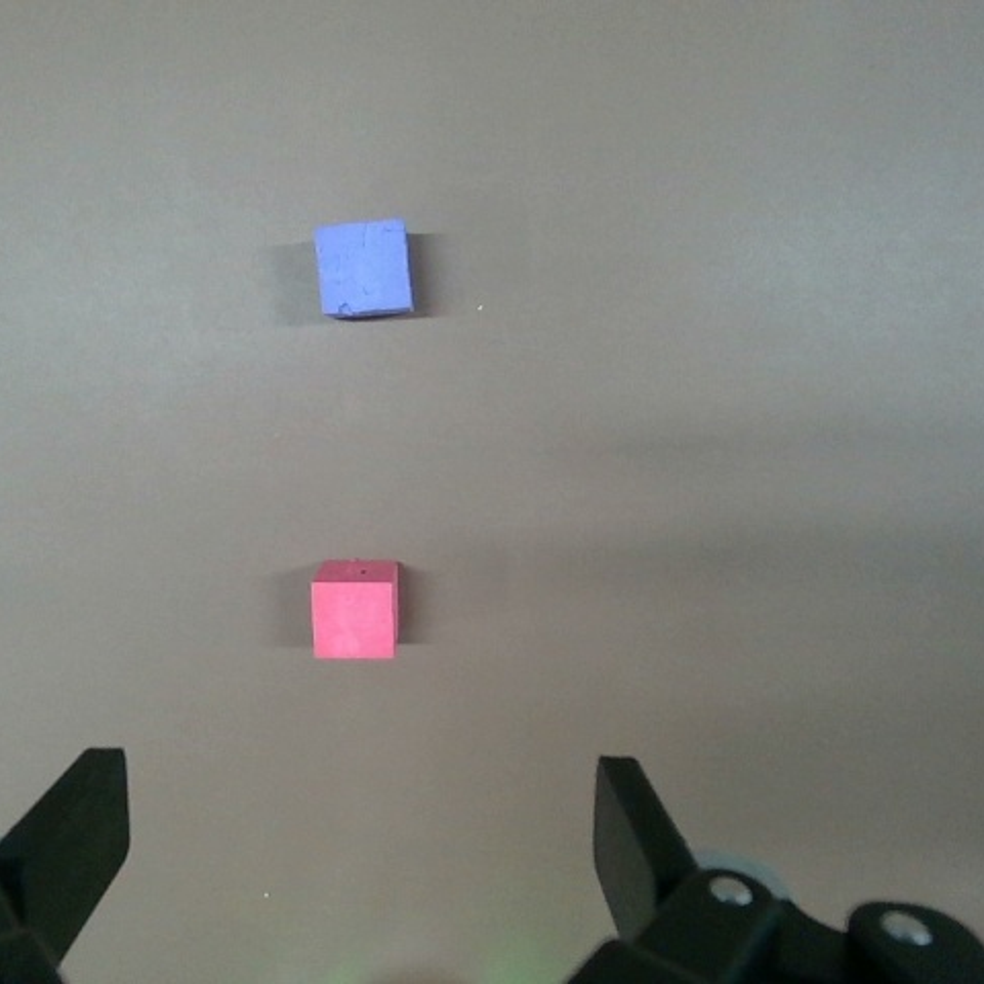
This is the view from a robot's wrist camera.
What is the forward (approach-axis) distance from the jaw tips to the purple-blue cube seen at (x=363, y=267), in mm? 391 millimetres
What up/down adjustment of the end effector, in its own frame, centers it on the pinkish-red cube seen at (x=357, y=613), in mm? down 58 millimetres
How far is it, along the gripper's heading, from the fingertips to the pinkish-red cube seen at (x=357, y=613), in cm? 41.7 centimetres
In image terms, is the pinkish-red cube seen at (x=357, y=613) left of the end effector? yes
